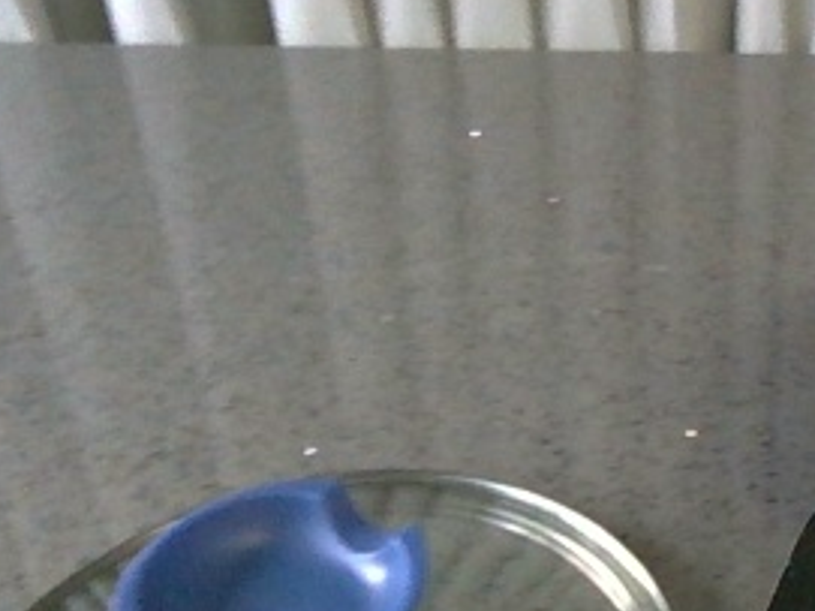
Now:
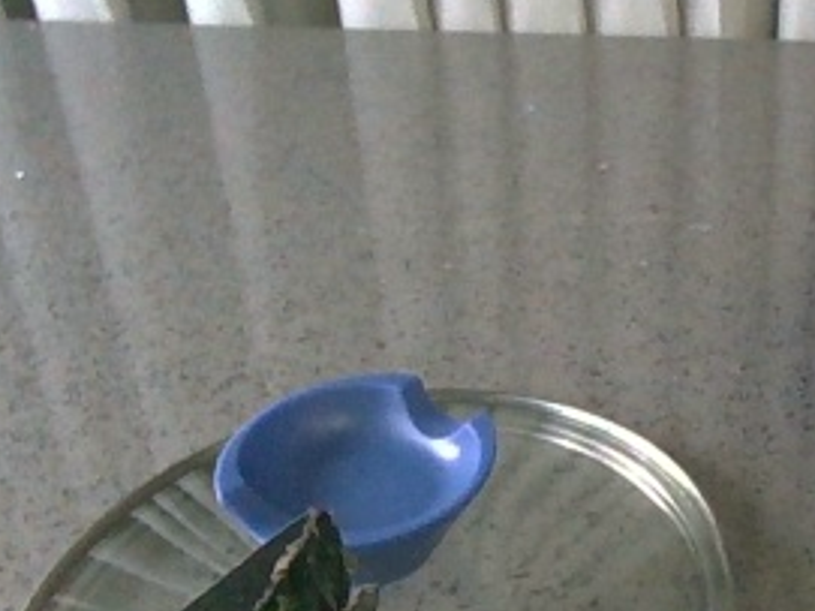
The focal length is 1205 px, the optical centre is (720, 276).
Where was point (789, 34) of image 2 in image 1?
[747, 47]
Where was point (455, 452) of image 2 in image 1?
[382, 574]
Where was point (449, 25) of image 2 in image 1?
[391, 42]
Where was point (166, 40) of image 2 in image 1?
[91, 63]
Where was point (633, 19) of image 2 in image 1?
[584, 32]
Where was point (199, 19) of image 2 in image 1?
[127, 39]
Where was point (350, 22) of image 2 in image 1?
[286, 40]
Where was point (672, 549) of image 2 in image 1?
out of view
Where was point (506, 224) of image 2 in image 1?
[450, 268]
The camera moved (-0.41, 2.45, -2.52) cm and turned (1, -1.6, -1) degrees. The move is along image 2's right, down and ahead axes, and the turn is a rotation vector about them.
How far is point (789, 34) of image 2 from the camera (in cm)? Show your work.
Same point in image 1: (747, 47)
Lens distortion: small
Corrected for the turn = (747, 47) rotated by (-1, 1.6, 1) degrees = (784, 69)
Disparity in y = 69 − 34 = 35 px
Pixels from centre = 69 − 276 = -207 px
Depth = (focal length × move down − pixels from centre × move ahead) / disparity = (1205 × 2.45 − (-207) × (-2.52)) / 35 = (2952.25 − 521.64) / 35 = 2430.61 / 35 = 69.4 cm
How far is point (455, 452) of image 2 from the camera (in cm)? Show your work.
Same point in image 1: (382, 574)
Lens distortion: small
Corrected for the turn = (382, 574) rotated by (-1, 1.6, 1) degrees = (411, 588)
Disparity in y = 588 − 452 = 136 px
Pixels from centre = 588 − 276 = 312 px
Depth = (focal length × move down − pixels from centre × move ahead) / disparity = (1205 × 2.45 − 312 × (-2.52)) / 136 = (2952.25 − (-786.24)) / 136 = 3738.49 / 136 = 27.5 cm
